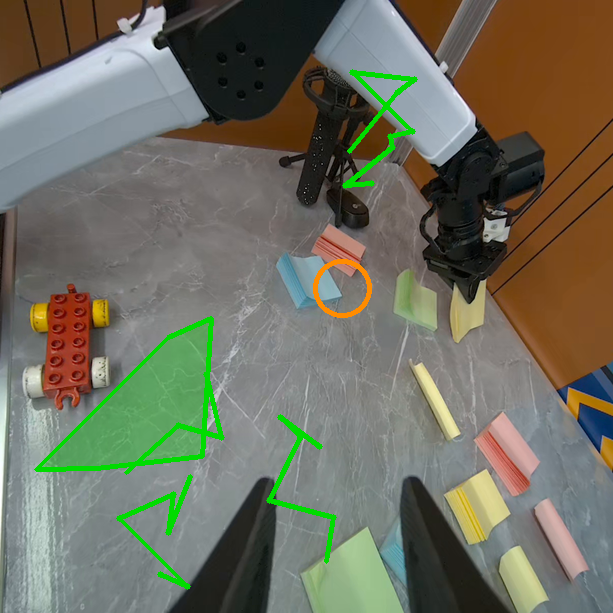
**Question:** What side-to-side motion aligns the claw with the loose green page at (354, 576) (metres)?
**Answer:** 0.012 metres right.

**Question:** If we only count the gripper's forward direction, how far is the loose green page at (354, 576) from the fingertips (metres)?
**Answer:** 0.116 metres.

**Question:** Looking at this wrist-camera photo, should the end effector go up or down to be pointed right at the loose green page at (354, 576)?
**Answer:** Down.

